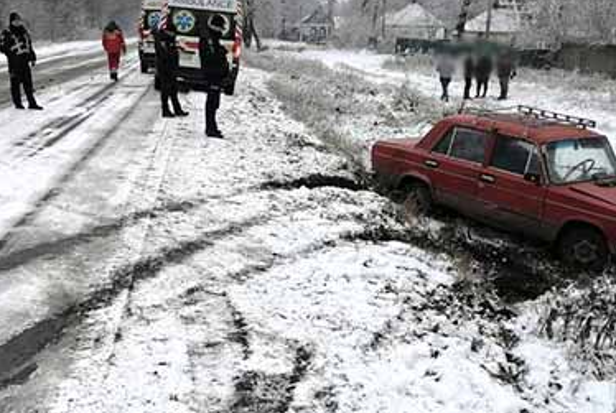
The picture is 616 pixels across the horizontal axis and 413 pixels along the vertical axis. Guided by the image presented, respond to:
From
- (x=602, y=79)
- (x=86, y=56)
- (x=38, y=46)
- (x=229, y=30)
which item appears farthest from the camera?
(x=38, y=46)

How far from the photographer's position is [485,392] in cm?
419

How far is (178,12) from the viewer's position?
50.0 feet

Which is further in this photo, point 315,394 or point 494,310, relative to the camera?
point 494,310

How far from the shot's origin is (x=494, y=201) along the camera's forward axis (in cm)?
774

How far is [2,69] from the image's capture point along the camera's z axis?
68.0 feet

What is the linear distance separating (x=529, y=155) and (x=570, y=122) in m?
1.36

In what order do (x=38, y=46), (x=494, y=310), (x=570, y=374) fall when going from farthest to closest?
(x=38, y=46) → (x=494, y=310) → (x=570, y=374)

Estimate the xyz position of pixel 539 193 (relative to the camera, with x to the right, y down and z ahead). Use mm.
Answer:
(2793, -164, 7244)

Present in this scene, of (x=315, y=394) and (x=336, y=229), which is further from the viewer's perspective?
(x=336, y=229)

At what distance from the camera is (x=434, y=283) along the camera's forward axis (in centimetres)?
583

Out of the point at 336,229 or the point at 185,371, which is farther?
the point at 336,229

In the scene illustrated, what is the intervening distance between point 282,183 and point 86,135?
373 centimetres

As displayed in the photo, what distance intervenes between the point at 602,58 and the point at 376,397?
2666 centimetres

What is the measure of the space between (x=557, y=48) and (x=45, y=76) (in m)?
23.7

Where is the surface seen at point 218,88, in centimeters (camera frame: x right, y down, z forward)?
(-157, -207, 1025)

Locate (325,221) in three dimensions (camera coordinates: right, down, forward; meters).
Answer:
(0.20, 0.17, 7.14)

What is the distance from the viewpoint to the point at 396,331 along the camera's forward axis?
4766 millimetres

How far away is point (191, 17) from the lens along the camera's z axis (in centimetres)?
1526

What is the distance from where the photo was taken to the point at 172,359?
3949mm

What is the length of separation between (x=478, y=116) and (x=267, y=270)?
4411 mm

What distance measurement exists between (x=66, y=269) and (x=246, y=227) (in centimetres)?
204

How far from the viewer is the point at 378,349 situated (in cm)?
447
